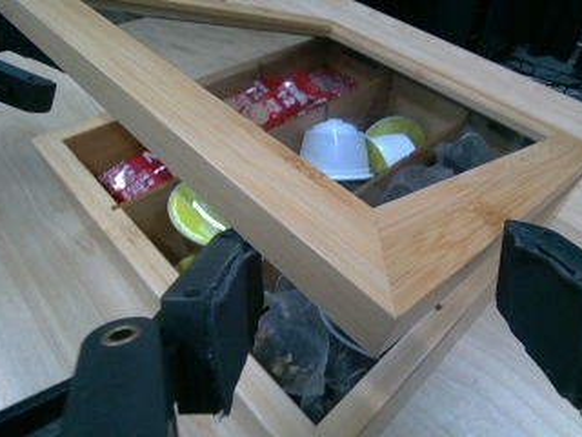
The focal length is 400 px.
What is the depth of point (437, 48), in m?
0.503
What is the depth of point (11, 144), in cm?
32.1
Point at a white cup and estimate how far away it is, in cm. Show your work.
Pixel: (335, 153)
Edge pixels: (302, 149), (366, 149)
Span in pixels = 366 - 302 = 64 px
True span: about 3.9 cm
Distance = focal length * true span / span in pixels = 400 * 3.9 / 64 = 24.4 cm
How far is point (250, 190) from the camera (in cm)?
9.0
